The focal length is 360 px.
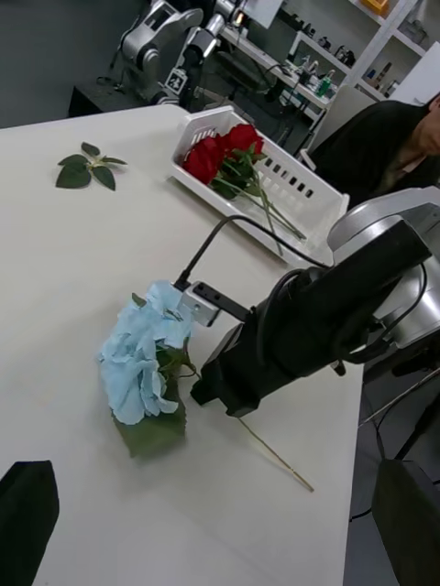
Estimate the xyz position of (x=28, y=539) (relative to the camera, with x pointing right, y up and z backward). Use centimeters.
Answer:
(-4.8, -6.2, -8.9)

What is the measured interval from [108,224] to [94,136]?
25.7 centimetres

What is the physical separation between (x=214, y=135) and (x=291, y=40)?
252.5 cm

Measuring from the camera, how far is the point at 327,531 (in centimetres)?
40.1

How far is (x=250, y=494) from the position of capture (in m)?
0.38

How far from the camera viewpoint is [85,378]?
0.38 meters

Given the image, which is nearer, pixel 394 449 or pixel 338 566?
pixel 338 566

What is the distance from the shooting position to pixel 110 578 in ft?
0.93

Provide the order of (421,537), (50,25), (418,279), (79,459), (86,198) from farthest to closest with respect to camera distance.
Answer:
(50,25) → (86,198) → (79,459) → (418,279) → (421,537)

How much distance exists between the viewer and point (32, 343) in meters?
0.37

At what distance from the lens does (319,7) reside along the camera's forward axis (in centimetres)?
457.4

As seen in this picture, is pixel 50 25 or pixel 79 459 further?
pixel 50 25

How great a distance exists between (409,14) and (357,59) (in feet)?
2.32

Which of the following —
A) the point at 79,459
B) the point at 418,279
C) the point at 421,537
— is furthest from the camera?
the point at 79,459

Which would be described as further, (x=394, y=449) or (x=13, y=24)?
(x=13, y=24)

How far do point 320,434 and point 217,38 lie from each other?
6.894 ft

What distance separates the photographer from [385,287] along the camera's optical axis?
0.918ft

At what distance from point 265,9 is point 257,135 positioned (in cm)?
239.6

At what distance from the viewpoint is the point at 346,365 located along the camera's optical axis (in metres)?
0.62

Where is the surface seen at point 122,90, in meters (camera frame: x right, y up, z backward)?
(-0.627, 1.336, -2.338)

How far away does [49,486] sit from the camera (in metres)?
0.10

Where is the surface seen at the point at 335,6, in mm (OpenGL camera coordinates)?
(1488, 3657, -4524)

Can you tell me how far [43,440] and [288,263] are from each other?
53.4cm
